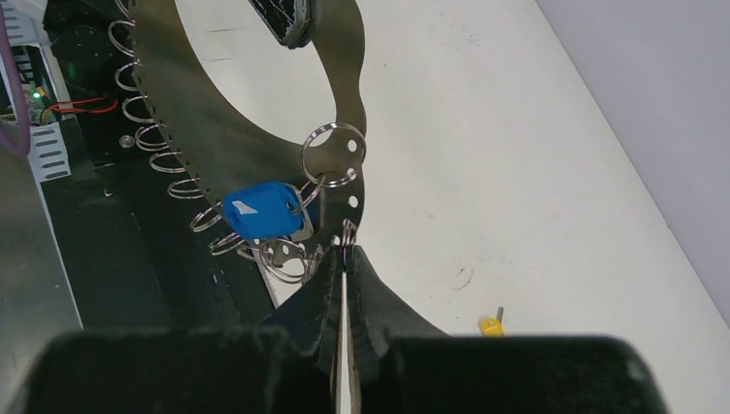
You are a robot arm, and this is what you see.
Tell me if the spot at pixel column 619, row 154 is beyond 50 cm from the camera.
yes
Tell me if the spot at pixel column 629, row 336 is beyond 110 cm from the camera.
no
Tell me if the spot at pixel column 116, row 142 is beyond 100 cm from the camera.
no
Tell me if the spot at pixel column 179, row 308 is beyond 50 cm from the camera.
no
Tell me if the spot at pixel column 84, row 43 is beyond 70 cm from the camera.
no
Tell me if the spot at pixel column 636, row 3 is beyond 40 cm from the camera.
yes
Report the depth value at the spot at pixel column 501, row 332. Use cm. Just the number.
51.6
